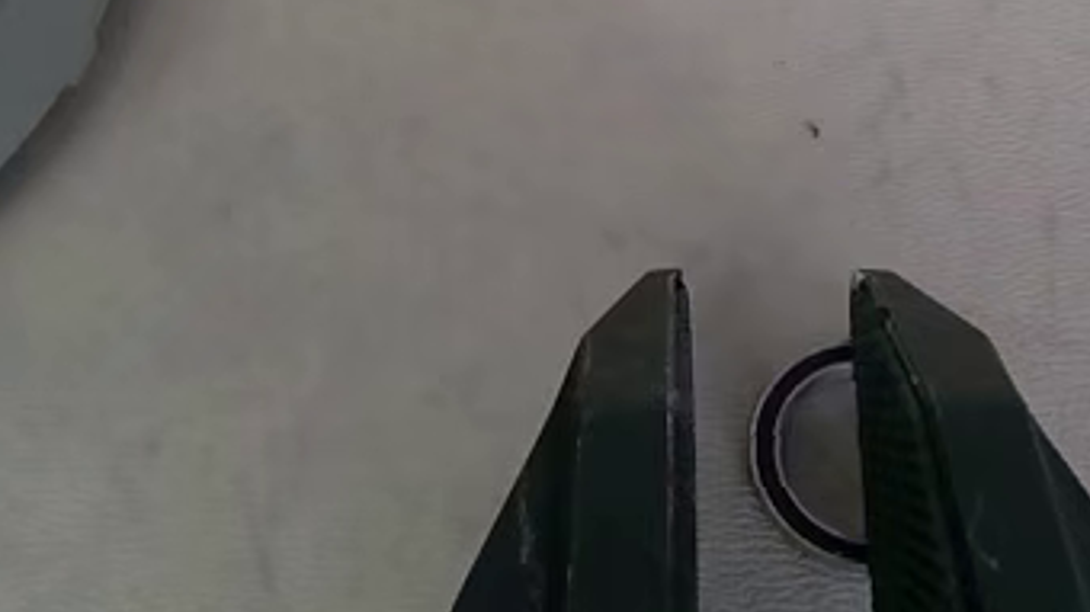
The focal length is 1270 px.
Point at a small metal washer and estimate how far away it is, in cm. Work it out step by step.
Location: (815, 456)
Edges: (799, 359), (810, 545)
Size in the image = √((810 − 799)² + (545 − 359)²) = 186 px
True size ≈ 1.6 cm
Depth = focal length × true size / size in the image = 1270 × 1.6 / 186 = 10.9 cm
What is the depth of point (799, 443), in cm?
10.9
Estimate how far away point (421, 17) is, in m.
0.134
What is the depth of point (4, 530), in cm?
10.8
